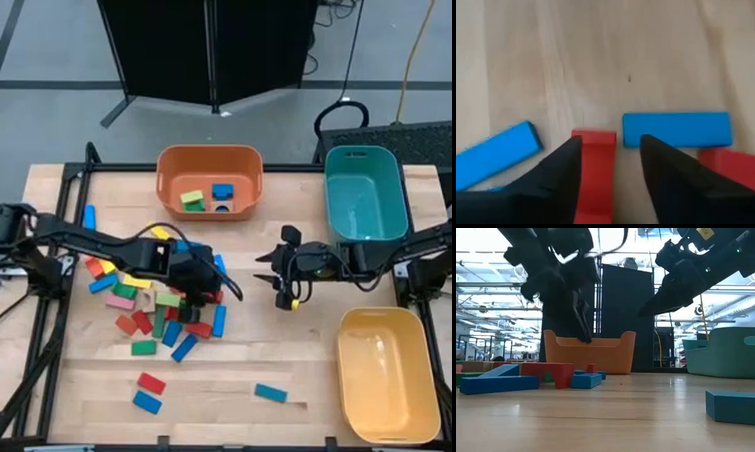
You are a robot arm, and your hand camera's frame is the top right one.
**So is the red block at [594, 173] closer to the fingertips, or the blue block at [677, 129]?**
The red block.

